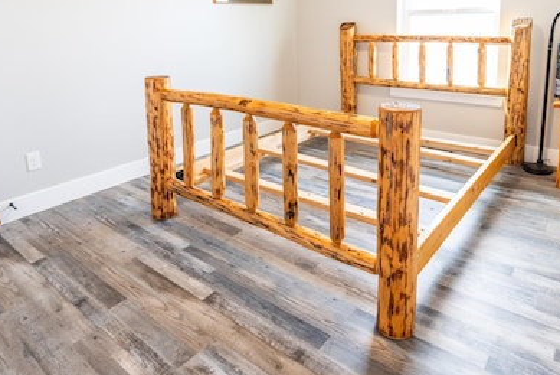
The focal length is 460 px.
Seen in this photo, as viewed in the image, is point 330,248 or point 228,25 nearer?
point 330,248

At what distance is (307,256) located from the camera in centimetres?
238

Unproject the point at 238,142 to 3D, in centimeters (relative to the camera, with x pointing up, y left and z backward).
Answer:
(44, 39, -443)

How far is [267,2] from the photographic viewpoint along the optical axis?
4.39m

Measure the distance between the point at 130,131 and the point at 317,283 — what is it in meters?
2.10

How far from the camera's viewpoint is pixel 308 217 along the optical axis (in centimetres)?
283

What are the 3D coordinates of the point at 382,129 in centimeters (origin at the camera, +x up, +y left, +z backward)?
(20, -35, -158)

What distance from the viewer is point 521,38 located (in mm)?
3277

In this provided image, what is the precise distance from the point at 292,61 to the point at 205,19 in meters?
1.26

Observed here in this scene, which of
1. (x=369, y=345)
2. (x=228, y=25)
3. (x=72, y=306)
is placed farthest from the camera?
(x=228, y=25)

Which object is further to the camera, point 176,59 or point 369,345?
point 176,59

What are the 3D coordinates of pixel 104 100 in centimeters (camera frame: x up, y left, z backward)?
(63, 125, -334)

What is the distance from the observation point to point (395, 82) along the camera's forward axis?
163 inches

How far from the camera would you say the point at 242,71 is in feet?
14.1

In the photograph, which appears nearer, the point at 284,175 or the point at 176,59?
the point at 284,175

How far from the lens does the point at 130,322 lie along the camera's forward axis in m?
1.94

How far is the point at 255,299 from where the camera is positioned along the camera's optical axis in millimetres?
2057

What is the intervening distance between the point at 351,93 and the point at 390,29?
0.69 meters

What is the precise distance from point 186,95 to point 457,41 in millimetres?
2414

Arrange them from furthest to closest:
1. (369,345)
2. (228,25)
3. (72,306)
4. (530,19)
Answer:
(228,25), (530,19), (72,306), (369,345)

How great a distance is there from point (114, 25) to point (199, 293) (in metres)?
2.14

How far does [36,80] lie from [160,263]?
4.98ft

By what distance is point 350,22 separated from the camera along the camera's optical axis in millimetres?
4353
